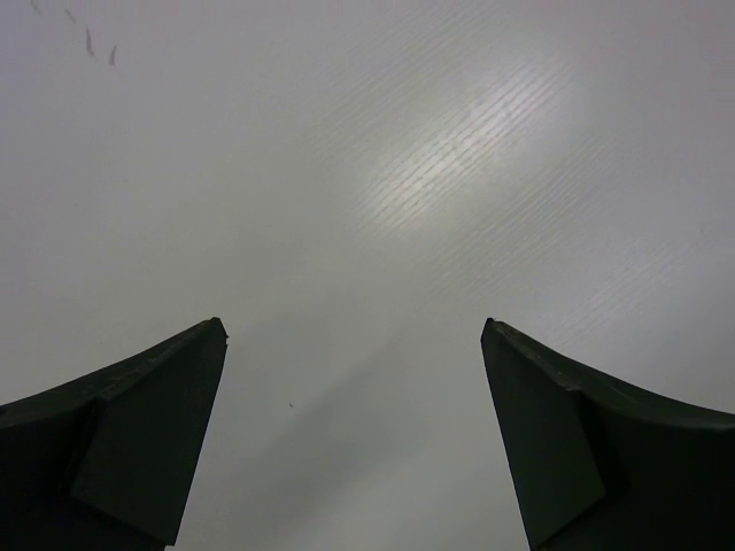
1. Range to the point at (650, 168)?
Roughly 12.1 in.
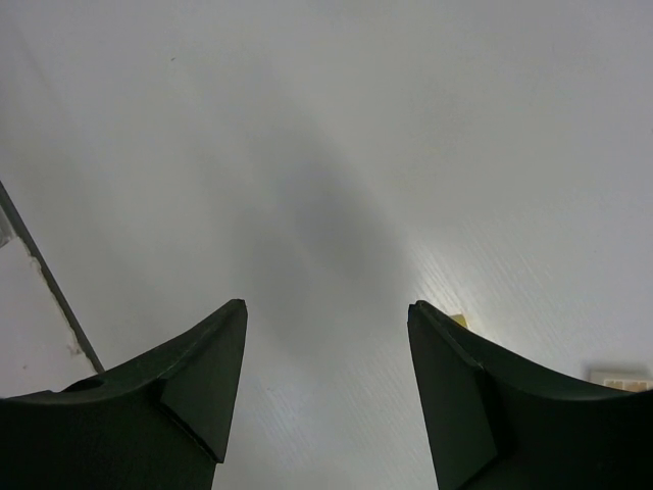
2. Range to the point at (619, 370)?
Roughly 12.1 in.
